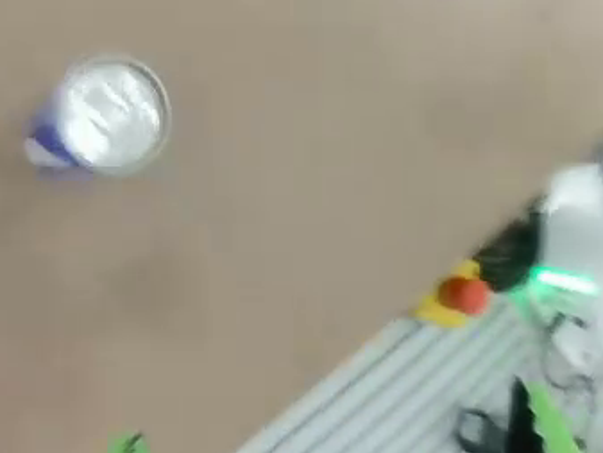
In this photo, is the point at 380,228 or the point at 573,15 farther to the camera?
the point at 573,15

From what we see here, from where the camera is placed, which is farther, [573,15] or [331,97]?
[573,15]

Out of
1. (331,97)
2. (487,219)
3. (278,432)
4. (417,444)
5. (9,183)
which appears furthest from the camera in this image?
(417,444)

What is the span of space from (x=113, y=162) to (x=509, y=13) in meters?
0.457

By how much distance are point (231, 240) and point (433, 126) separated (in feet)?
0.679

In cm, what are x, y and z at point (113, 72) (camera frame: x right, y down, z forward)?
(-8.4, -7.0, 27.8)

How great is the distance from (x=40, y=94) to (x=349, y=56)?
0.777 feet

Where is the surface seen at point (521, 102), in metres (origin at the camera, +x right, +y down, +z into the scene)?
(0.212, -0.121, 0.595)

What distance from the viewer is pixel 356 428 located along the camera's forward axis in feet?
2.207

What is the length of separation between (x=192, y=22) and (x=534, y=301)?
0.552 m

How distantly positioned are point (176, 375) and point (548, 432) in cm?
34.5

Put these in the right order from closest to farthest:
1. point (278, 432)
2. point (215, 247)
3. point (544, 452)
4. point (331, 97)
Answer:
1. point (544, 452)
2. point (215, 247)
3. point (331, 97)
4. point (278, 432)

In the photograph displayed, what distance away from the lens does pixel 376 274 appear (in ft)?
1.676

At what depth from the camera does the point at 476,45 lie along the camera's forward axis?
1.856 ft

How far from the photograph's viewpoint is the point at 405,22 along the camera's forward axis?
1.718ft

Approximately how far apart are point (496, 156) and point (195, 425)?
0.354 metres

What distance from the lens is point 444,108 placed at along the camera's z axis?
545 mm

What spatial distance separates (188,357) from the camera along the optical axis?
43.4 cm

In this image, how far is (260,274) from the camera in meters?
0.461

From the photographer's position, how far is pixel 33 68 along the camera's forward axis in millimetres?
378

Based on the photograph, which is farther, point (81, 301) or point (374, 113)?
point (374, 113)

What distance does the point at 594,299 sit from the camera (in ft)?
2.383

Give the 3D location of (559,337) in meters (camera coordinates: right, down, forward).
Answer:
(0.330, 0.139, 0.778)
